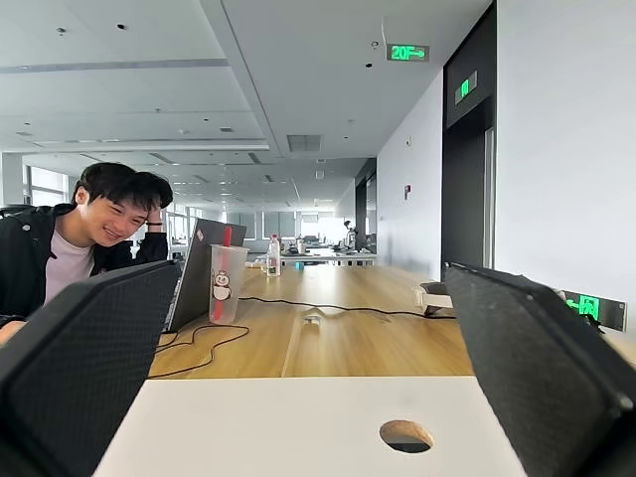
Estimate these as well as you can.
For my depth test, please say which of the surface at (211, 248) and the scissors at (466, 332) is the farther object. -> not in view
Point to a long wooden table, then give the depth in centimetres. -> (328, 339), 54.5 cm
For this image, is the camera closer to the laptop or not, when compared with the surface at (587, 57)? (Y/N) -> Y
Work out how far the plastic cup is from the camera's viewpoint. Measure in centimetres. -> 63.3 cm
